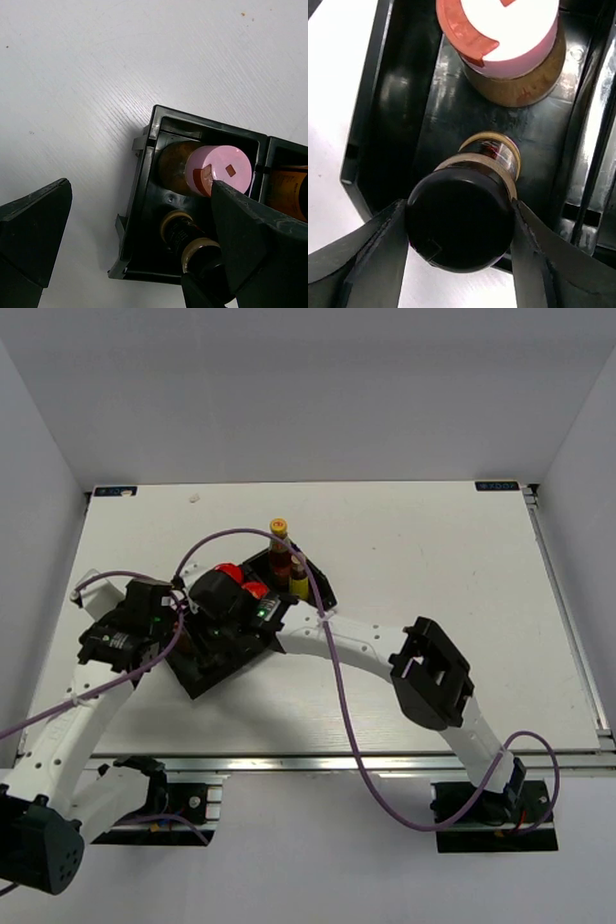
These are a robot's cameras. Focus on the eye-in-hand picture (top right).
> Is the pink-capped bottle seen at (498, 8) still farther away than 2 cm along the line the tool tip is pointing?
Yes.
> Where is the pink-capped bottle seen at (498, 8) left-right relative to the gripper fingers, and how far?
Right by 1.5 cm.
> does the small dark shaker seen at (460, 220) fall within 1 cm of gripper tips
No.
